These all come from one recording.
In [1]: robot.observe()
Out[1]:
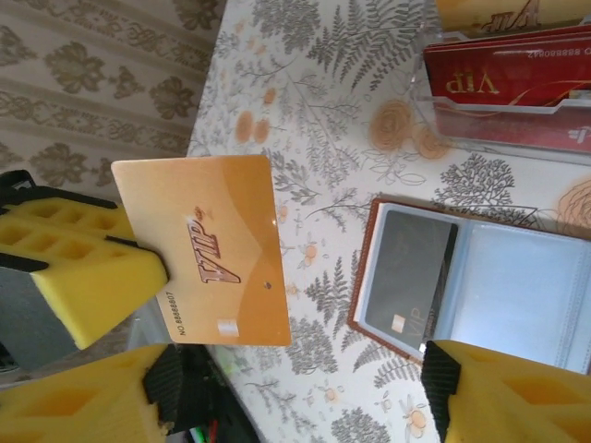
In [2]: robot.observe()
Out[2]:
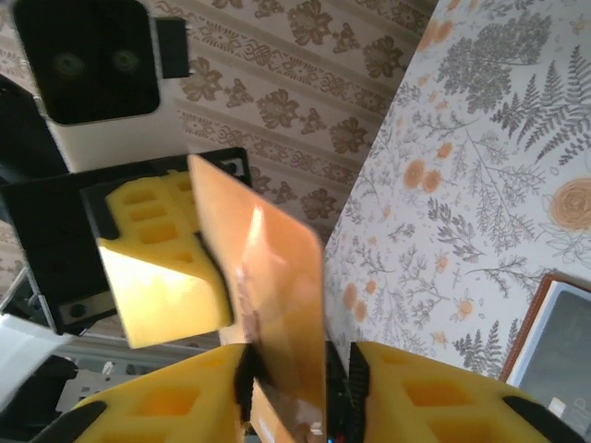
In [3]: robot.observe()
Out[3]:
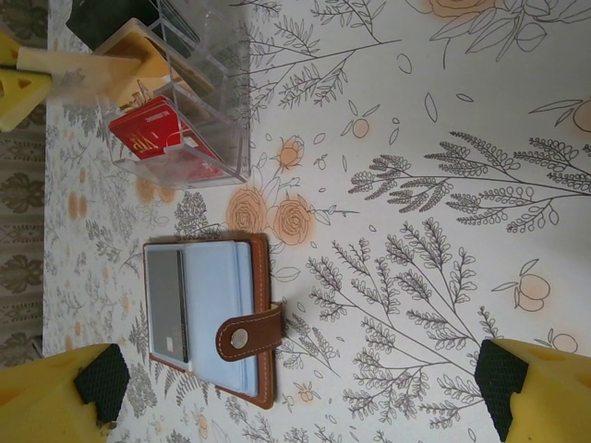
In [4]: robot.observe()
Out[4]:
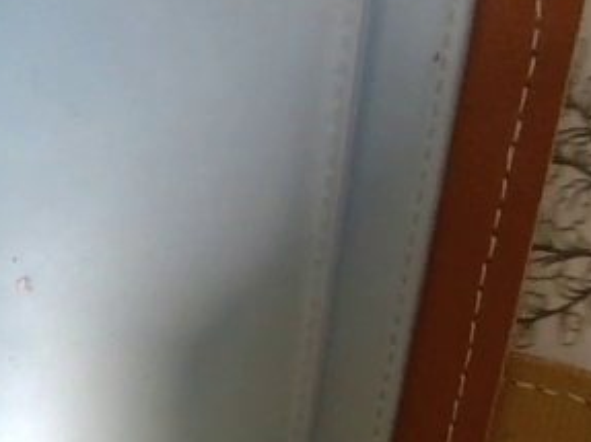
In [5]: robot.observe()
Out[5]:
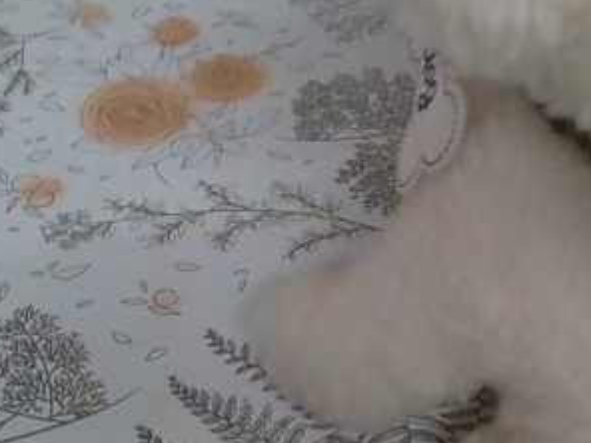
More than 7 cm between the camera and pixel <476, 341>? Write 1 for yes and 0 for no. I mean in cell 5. 1
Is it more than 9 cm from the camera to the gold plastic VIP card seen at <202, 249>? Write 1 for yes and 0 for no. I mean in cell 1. 1
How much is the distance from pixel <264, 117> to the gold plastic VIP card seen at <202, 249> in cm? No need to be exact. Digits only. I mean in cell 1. 30
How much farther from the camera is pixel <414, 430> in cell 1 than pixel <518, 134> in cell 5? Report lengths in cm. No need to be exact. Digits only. 10
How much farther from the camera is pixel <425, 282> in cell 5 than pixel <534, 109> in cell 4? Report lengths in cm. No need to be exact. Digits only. 9
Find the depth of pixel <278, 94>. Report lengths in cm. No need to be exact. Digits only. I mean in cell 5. 33
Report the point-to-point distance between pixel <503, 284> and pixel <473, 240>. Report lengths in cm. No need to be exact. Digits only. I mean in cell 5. 1
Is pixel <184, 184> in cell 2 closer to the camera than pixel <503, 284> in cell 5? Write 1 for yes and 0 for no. 1
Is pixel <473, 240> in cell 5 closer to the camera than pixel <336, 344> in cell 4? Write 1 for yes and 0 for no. 0
